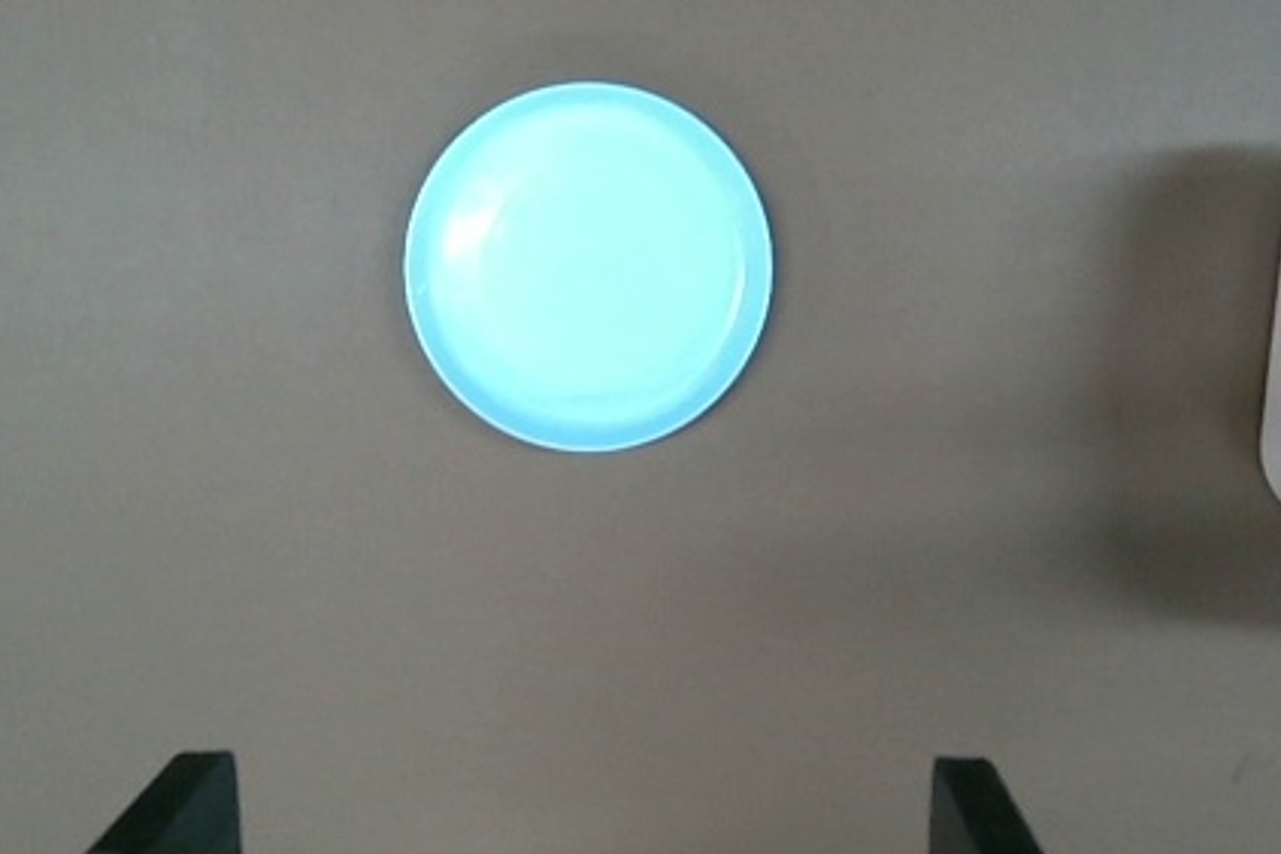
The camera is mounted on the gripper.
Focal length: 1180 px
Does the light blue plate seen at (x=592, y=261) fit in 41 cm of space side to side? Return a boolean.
true

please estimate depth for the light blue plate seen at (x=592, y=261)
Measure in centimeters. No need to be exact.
60 cm

